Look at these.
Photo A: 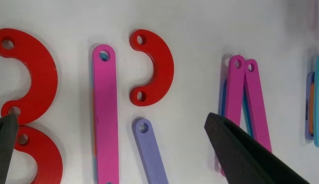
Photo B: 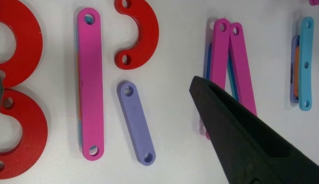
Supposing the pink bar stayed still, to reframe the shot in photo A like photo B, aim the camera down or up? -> down
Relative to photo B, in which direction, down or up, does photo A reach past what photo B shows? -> up
